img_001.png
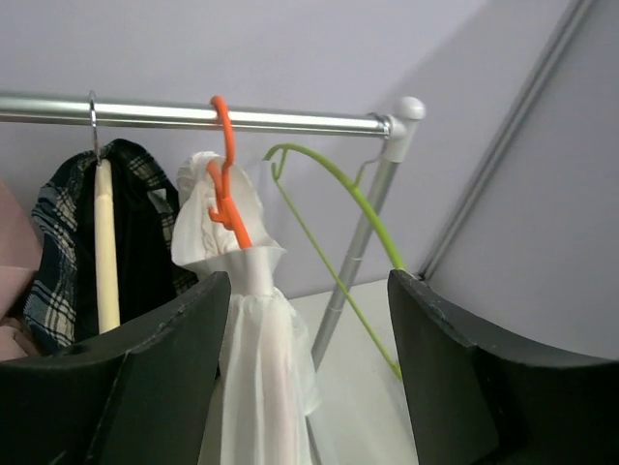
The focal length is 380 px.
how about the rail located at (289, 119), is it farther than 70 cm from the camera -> no
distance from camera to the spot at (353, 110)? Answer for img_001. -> Looks like 63.8 cm.
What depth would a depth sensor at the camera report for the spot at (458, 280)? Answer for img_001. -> It's roughly 102.7 cm from the lens.
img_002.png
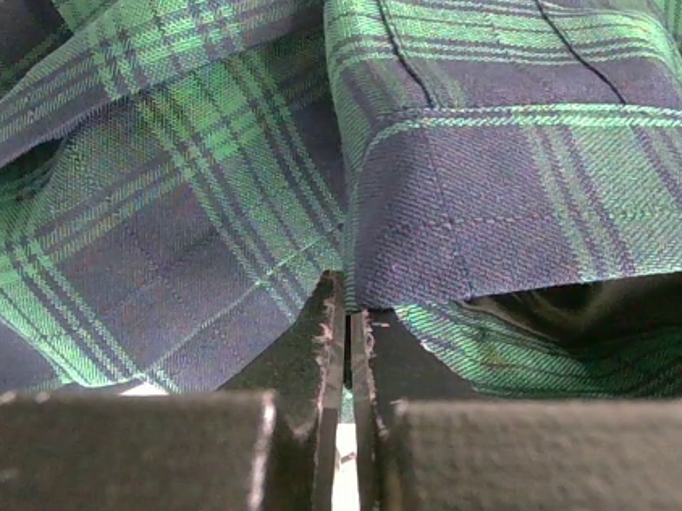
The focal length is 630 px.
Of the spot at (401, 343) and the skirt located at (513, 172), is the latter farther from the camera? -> yes
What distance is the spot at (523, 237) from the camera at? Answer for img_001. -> Roughly 85.2 cm.
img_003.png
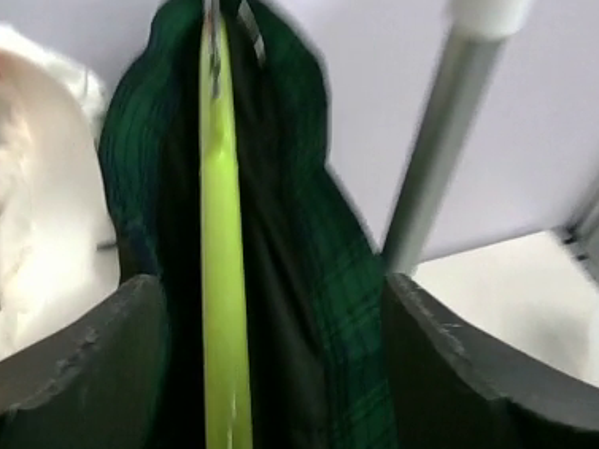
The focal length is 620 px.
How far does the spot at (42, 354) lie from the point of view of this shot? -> I'd estimate 9.5 cm.
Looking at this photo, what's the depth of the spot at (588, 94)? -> It's roughly 68.6 cm from the lens.
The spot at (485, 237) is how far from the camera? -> 83.2 cm or so.
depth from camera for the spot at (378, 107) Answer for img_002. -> It's about 15.5 cm away.
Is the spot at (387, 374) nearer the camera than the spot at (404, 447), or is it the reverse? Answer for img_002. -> Pretty sure it's the spot at (404, 447).
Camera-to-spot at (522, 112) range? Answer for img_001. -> Around 80.9 cm.
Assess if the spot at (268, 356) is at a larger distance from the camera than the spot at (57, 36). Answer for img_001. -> no
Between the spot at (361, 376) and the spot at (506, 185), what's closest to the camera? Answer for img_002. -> The spot at (361, 376) is nearer the lens.
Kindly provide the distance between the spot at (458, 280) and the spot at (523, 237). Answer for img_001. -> Straight line: 22.7 cm.
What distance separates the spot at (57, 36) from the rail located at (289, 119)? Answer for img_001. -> 29.4 cm or so.
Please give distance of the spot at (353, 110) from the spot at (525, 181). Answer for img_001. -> That's roughly 46.4 cm.
